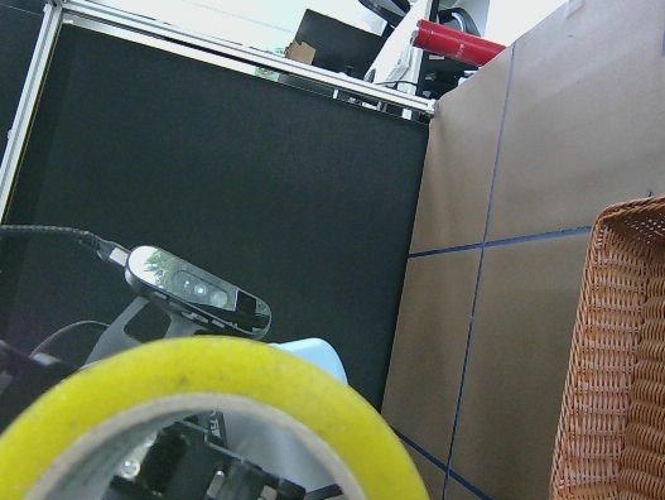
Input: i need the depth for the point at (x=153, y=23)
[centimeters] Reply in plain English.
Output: Close to 135 centimetres.
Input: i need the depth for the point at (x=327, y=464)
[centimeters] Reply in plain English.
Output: Close to 11 centimetres.
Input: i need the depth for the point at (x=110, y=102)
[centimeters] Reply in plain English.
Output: Close to 132 centimetres.
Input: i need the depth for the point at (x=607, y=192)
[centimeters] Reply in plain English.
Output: Close to 75 centimetres.
